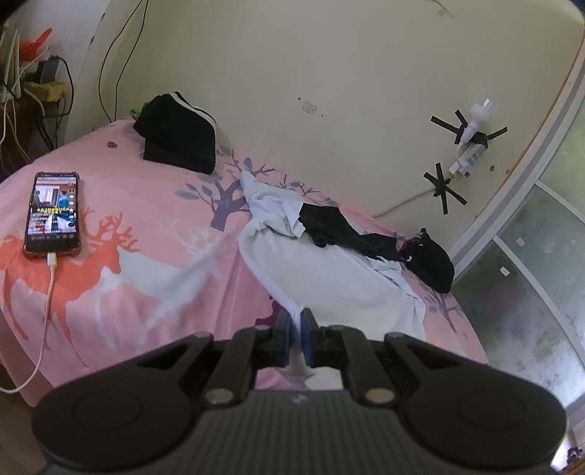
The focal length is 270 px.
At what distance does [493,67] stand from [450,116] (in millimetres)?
271

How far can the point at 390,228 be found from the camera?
2.985ft

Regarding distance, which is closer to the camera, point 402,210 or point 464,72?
point 464,72

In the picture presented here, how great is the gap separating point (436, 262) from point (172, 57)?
3.104 feet

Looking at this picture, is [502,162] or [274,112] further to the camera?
[502,162]

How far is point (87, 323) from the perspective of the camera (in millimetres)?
185

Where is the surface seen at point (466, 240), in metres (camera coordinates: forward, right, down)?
(0.936, 0.651, -0.039)

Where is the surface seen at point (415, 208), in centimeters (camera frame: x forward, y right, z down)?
(87.4, 39.2, -14.4)

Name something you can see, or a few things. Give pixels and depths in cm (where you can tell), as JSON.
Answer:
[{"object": "window", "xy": [530, 274]}, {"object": "phone", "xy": [53, 212]}, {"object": "pink bed sheet", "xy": [146, 227], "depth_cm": 32.0}, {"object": "white garment", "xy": [322, 270], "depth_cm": 47.2}, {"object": "power strip", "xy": [470, 157], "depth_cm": 71.7}]

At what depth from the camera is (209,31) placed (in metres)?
0.490

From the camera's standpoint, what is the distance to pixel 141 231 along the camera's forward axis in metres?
0.310

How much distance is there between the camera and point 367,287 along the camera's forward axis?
1.676 feet

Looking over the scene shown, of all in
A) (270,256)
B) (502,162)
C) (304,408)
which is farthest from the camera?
(502,162)

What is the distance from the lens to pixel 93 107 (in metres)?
0.500

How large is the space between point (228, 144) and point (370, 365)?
0.735 meters

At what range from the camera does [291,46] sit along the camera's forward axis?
1.799ft

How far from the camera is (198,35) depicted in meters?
0.491

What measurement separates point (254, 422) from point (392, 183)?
855 millimetres
